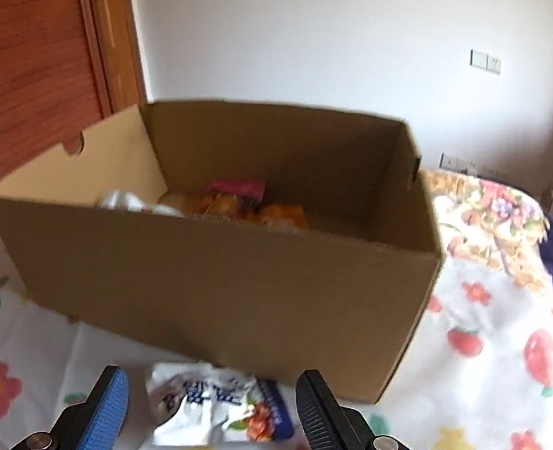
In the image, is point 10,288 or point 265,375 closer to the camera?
point 265,375

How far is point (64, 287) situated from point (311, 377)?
0.21 meters

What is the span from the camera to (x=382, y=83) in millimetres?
1678

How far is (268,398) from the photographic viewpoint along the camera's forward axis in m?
0.20

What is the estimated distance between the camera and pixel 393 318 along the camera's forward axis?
15.8 cm

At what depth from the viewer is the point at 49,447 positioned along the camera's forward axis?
0.183ft

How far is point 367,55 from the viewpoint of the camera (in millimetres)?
1621

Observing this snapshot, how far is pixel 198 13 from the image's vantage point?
67.32 inches

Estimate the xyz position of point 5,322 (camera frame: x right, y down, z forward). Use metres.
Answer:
(-0.244, 0.081, 0.241)

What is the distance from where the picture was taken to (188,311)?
19.6cm

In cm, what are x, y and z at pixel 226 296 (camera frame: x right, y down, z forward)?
(-2.6, 3.7, 18.0)

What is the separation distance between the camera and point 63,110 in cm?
88.1

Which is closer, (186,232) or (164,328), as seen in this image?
(186,232)

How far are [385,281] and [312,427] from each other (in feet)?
0.24

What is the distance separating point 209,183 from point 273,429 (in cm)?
30.0

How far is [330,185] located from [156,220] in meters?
0.25

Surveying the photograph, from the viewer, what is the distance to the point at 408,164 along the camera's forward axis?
0.845 ft

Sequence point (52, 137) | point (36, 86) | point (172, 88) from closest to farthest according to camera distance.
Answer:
point (36, 86), point (52, 137), point (172, 88)

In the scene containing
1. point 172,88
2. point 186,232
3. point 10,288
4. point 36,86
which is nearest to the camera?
point 186,232

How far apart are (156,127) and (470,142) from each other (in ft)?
5.84

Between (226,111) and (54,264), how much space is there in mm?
237

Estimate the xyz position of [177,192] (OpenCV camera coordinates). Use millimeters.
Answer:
(-123, -43, 433)

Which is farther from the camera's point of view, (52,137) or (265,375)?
(52,137)
